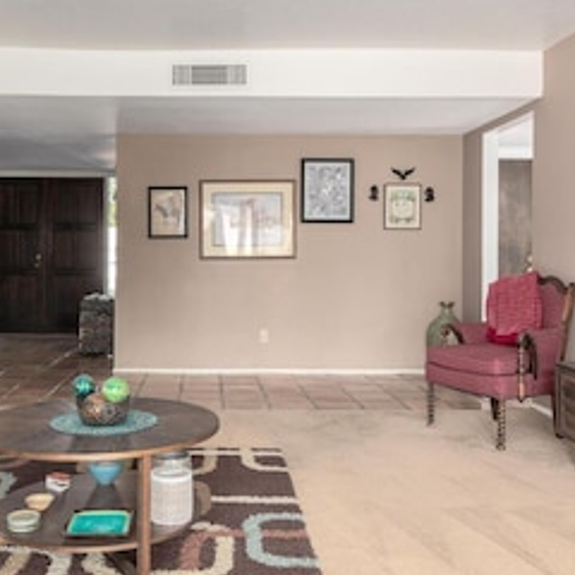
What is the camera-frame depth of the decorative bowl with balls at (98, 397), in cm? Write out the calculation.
Opposite edges: (74, 400), (131, 400)
Actual size across the view ≈ 20.5 cm
Apparent size = 131 - 74 = 57 px
Focal length ≈ 700 px
Distance = focal length × actual size / apparent size = 700 × 20.5 / 57 = 251.8 cm
